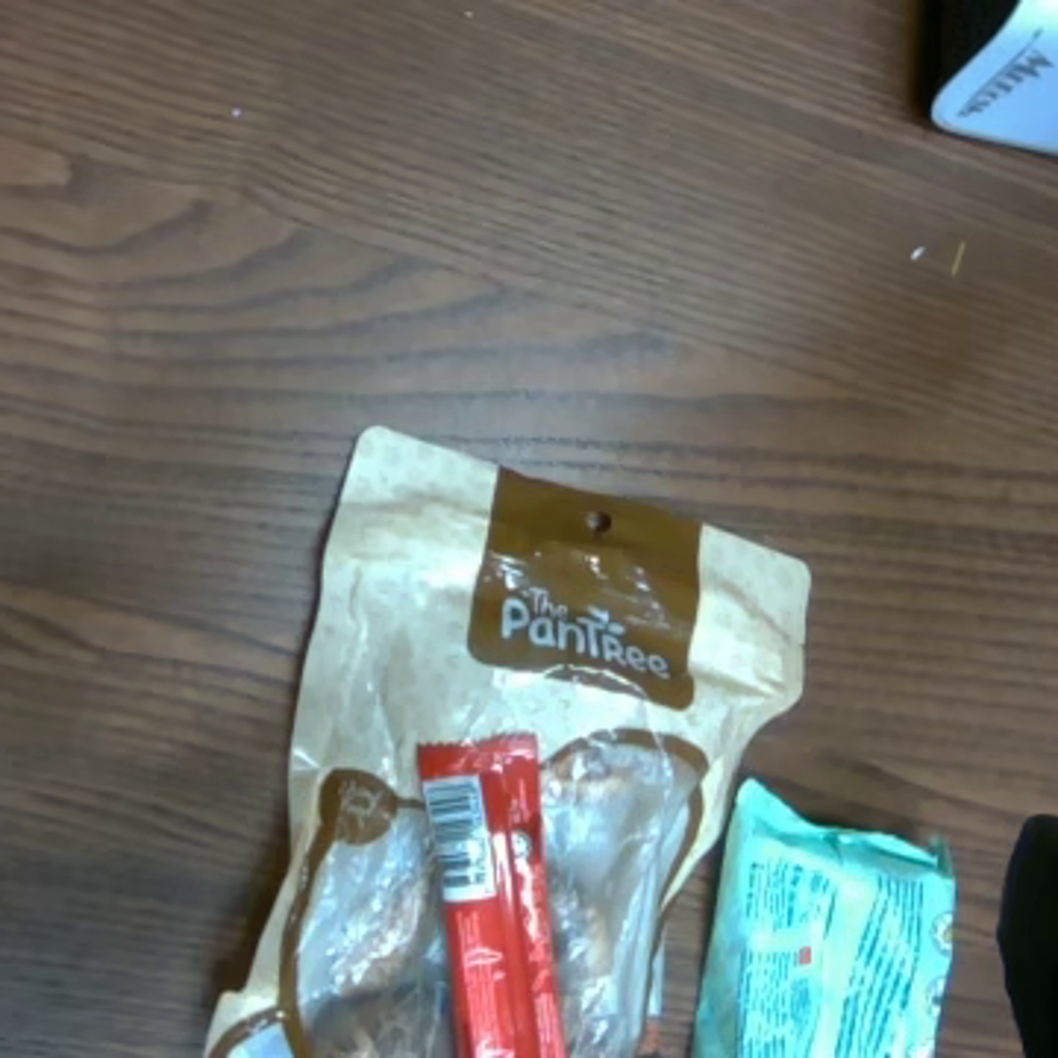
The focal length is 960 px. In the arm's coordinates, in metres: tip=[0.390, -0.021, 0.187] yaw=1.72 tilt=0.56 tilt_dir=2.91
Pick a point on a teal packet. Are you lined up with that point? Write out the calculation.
Teal packet: pixel (830, 936)
Spot straight below the gripper: (337, 690)
Gap right in the picture ~ 0.029 m
Gap up in the picture ~ -0.002 m
Picture right, in the arm's axes = (cos(yaw), sin(yaw)) = (cos(1.72), sin(1.72)) = (-0.149, 0.989)
Picture up, in the arm's axes = (-sin(yaw), cos(yaw)) = (-0.989, -0.149)
Move = gap right * picture right + gap up * picture up = 0.029 * (-0.149, 0.989) + (-0.002) * (-0.989, -0.149) = (-0.002, 0.029) m
Goal = tip + move = (0.390, -0.021) + (-0.002, 0.029) = (0.388, 0.008) m
Length of the move = sqrt((-0.002)**2 + 0.029**2) = 0.029 m
Lined up (within 0.02 m)? 0.029 >= 0.02, so no
